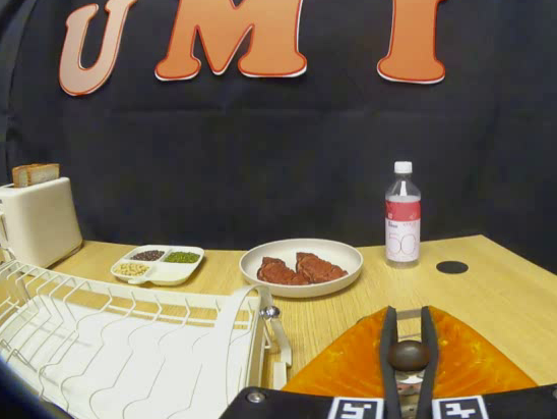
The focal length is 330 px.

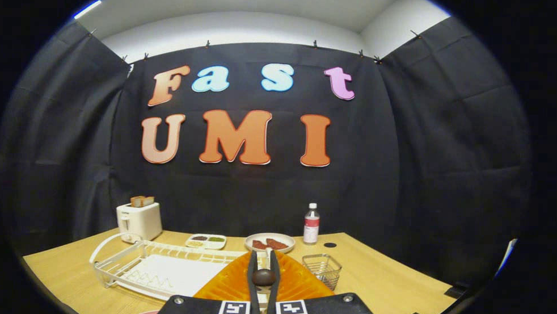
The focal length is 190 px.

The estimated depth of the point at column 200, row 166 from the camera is 859 millimeters.
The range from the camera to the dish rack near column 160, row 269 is 327 millimeters.
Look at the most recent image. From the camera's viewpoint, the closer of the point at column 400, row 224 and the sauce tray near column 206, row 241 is the sauce tray near column 206, row 241.
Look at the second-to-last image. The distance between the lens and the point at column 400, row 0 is 584 millimeters.
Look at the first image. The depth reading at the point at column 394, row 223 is 507 millimeters.
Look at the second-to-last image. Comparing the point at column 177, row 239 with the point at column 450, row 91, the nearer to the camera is the point at column 450, row 91.
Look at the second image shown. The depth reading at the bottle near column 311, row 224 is 681 millimeters.
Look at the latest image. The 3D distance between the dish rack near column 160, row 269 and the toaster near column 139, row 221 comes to 241 millimeters.
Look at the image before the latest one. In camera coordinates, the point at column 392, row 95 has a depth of 642 millimeters.
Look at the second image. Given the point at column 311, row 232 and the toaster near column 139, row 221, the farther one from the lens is the point at column 311, row 232.
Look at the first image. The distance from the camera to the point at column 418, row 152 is 664 millimeters.
